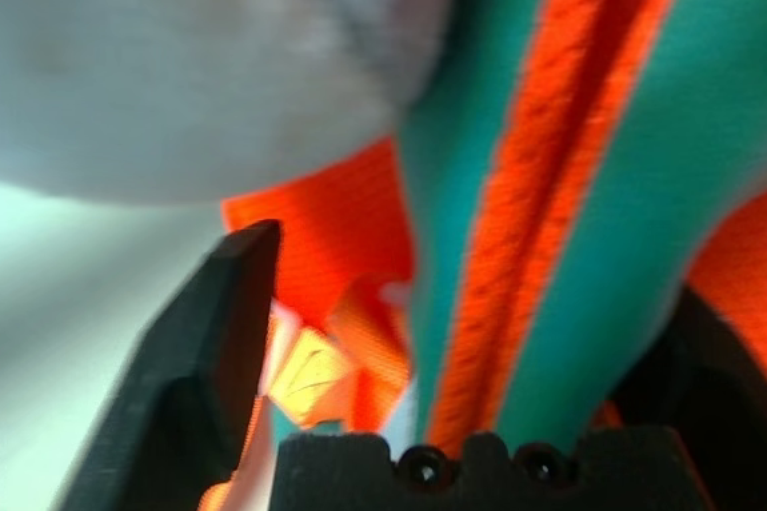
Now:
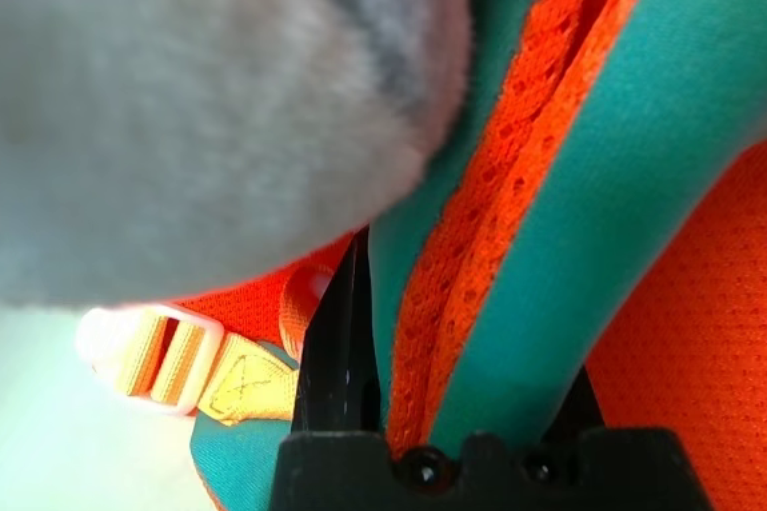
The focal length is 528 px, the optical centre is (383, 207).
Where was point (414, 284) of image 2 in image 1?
moved
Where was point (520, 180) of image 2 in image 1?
moved
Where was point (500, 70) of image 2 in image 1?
moved
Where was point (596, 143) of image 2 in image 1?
moved
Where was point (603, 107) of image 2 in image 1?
moved
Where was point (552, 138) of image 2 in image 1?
moved
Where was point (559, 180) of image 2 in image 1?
moved
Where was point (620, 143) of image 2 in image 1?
moved
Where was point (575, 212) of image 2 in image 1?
moved
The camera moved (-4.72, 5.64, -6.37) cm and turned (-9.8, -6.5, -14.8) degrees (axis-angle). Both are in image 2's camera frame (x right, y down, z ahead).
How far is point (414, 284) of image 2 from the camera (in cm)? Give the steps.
Match in image 1: it moved, so can't triangulate
Depth: about 7.1 cm
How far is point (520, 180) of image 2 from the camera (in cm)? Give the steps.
Match in image 1: it moved, so can't triangulate
Depth: about 6.2 cm
